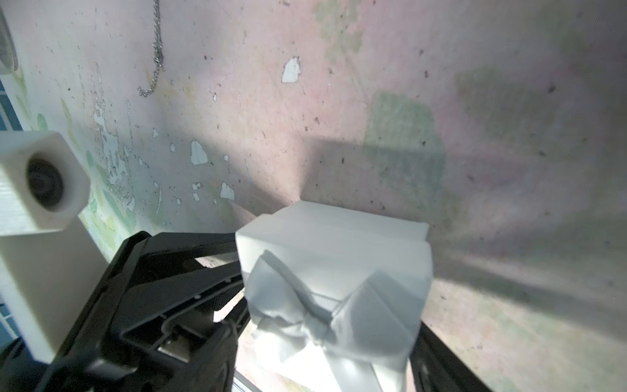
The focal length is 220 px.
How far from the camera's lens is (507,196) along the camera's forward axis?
0.276 ft

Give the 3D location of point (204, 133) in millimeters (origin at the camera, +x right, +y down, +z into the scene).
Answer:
(-80, -46, 157)

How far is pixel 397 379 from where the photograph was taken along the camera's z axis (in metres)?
0.079

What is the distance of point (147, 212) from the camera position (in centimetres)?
24.6

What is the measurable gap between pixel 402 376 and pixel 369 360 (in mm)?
14

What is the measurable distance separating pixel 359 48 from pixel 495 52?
4.8 centimetres

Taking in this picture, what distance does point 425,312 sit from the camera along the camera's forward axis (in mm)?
118

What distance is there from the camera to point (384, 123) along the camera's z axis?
97 mm

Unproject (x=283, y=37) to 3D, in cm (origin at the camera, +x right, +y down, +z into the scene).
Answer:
(-1.6, -7.5, 10.7)

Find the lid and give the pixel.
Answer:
(339,234)

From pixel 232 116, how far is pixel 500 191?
0.143 meters

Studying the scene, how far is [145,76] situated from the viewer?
16.9 cm

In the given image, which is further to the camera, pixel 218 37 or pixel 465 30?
pixel 218 37

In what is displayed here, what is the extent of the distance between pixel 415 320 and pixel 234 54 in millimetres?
147

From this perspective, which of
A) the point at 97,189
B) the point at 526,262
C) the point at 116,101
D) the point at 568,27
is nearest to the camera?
the point at 568,27

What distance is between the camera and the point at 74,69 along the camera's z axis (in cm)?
21.8

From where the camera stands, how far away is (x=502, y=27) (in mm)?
71

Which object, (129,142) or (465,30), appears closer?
(465,30)
